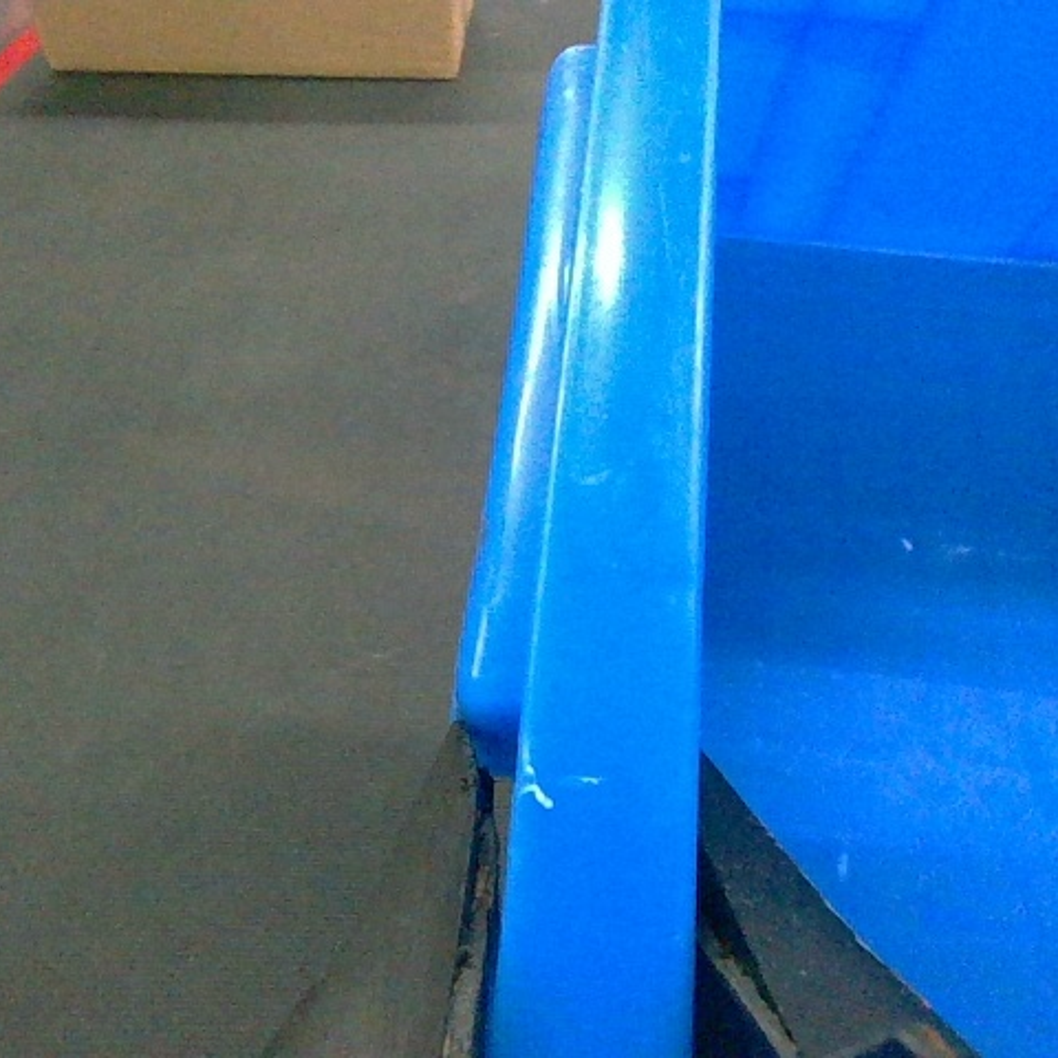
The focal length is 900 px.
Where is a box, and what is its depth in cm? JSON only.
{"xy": [415, 42], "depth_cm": 93.1}
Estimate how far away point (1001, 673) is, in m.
0.244
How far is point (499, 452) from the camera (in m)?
0.090
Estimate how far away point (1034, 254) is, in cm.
25.5
